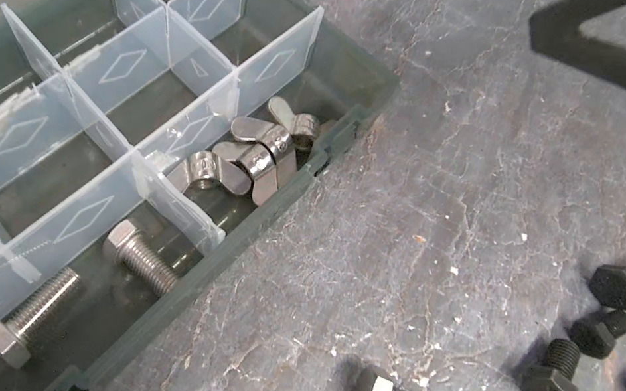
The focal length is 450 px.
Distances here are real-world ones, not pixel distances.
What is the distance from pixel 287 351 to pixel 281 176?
3.68 inches

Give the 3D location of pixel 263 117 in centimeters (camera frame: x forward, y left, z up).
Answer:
(29.4, 3.5, 4.9)

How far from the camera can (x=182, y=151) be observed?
25.2 cm

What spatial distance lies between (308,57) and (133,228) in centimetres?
16.1

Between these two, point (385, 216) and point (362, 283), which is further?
point (385, 216)

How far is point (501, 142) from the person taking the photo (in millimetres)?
336

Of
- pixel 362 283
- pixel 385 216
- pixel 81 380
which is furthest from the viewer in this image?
pixel 385 216

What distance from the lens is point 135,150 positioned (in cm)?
20.7

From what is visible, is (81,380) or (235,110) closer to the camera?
(81,380)

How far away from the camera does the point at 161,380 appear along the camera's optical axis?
0.734 ft

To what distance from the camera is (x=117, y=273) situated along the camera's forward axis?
23.7 centimetres

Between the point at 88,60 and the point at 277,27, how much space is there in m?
0.14

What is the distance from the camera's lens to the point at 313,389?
0.24m

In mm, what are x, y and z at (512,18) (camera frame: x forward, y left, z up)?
(392, -156, 135)

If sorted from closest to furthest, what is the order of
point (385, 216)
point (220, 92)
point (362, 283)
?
point (220, 92) < point (362, 283) < point (385, 216)

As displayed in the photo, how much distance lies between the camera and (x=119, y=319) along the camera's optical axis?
22.8cm

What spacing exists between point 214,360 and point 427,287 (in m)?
0.13

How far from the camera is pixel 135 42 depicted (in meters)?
0.25

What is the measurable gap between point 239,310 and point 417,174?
0.472ft

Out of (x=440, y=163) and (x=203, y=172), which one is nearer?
(x=203, y=172)

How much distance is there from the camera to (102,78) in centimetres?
24.7

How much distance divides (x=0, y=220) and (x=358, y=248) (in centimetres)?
21.3

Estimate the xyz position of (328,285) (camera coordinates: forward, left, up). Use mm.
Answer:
(266, -7, -48)
